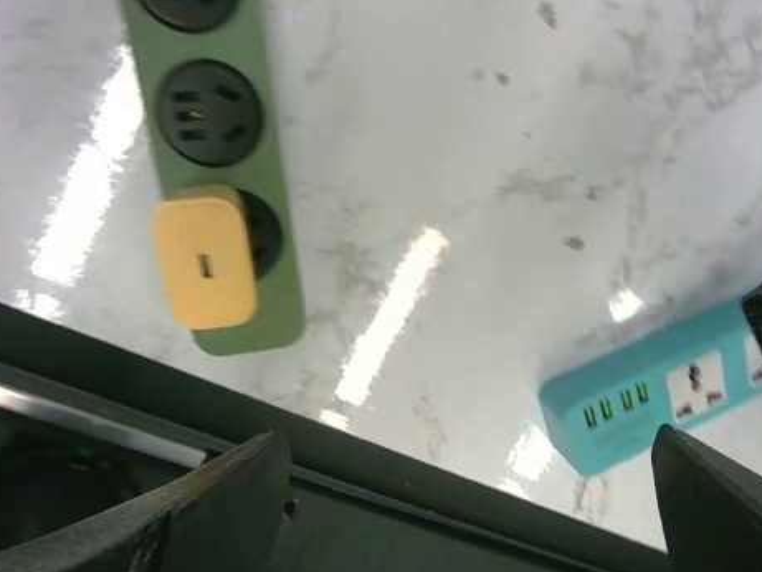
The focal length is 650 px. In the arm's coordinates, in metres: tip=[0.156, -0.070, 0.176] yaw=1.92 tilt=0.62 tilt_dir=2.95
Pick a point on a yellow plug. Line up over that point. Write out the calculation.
Yellow plug: at (202, 227)
Going straight down, the gripper lands at: (343, 287)
Offset right in the image ≈ -0.053 m
Offset up in the image ≈ 0.041 m
Image right, in the arm's axes = (cos(yaw), sin(yaw)) = (cos(1.92), sin(1.92)) = (-0.342, 0.940)
Image up, in the arm's axes = (-sin(yaw), cos(yaw)) = (-0.940, -0.342)
Move = offset right * image right + offset up * image up = -0.053 * (-0.342, 0.940) + 0.041 * (-0.940, -0.342) = (-0.020, -0.064) m
Target = tip + move = (0.156, -0.070) + (-0.020, -0.064) = (0.136, -0.134) m
Distance to move = sqrt((-0.020)^2 + (-0.064)^2) = 0.067 m
Lined up before moving (within 0.02 m)? 0.067 >= 0.02, so no
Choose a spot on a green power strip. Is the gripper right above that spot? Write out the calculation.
Green power strip: at (235, 43)
Going straight down, the gripper lands at: (343, 287)
Offset right in the image ≈ -0.036 m
Offset up in the image ≈ 0.098 m
Image right, in the arm's axes = (cos(yaw), sin(yaw)) = (cos(1.92), sin(1.92)) = (-0.342, 0.940)
Image up, in the arm's axes = (-sin(yaw), cos(yaw)) = (-0.940, -0.342)
Move = offset right * image right + offset up * image up = -0.036 * (-0.342, 0.940) + 0.098 * (-0.940, -0.342) = (-0.080, -0.067) m
Target = tip + move = (0.156, -0.070) + (-0.080, -0.067) = (0.076, -0.137) m
Distance to move = sqrt((-0.080)^2 + (-0.067)^2) = 0.104 m
Lined up (within 0.02 m)? 0.104 >= 0.02, so no
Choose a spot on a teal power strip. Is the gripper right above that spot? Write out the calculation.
Teal power strip: at (698, 367)
Going straight down, the gripper lands at: (343, 287)
Offset right in the image ≈ 0.179 m
Offset up in the image ≈ -0.052 m
Image right, in the arm's axes = (cos(yaw), sin(yaw)) = (cos(1.92), sin(1.92)) = (-0.342, 0.940)
Image up, in the arm's axes = (-sin(yaw), cos(yaw)) = (-0.940, -0.342)
Move = offset right * image right + offset up * image up = 0.179 * (-0.342, 0.940) + (-0.052) * (-0.940, -0.342) = (-0.012, 0.186) m
Target = tip + move = (0.156, -0.070) + (-0.012, 0.186) = (0.144, 0.116) m
Distance to move = sqrt((-0.012)^2 + 0.186^2) = 0.186 m
Lined up (within 0.02 m)? 0.186 >= 0.02, so no
